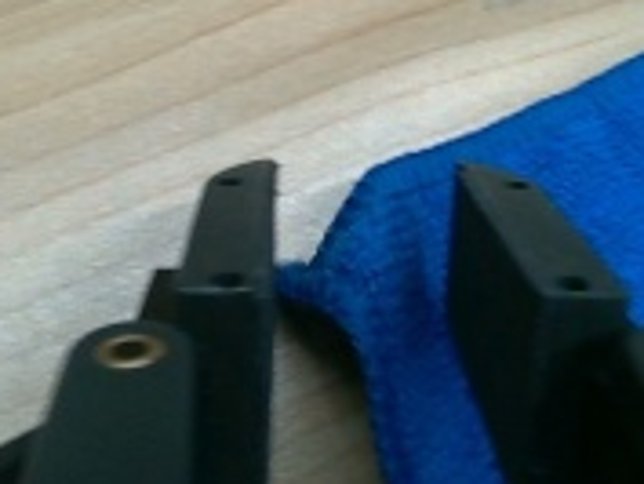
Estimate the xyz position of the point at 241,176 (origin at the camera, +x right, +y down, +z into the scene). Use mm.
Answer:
(-10, -8, 95)

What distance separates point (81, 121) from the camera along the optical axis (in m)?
0.121

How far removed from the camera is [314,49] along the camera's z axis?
0.451 feet

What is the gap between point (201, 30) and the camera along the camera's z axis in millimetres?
134

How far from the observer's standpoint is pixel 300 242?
0.103 m

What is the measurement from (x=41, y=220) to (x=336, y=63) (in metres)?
0.057

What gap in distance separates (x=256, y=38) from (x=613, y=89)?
0.201 feet

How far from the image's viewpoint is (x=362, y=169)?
128 mm

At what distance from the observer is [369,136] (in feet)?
0.432

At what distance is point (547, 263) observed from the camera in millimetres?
79

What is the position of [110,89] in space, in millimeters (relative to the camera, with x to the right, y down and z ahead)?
(-34, -25, 125)

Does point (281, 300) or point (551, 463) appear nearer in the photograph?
point (551, 463)

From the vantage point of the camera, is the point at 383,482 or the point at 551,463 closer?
the point at 551,463

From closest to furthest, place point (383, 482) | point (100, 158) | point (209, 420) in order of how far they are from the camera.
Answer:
point (209, 420) < point (383, 482) < point (100, 158)

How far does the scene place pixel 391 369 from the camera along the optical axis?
0.319 feet

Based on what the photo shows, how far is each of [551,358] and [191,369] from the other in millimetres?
33

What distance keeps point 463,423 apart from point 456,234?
0.074 feet

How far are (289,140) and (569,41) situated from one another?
0.062 m

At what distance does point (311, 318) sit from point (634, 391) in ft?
0.142

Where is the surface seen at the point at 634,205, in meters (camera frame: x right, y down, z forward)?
(0.047, -0.006, 0.121)

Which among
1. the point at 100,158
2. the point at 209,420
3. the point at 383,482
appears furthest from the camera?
the point at 100,158

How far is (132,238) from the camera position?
0.115m
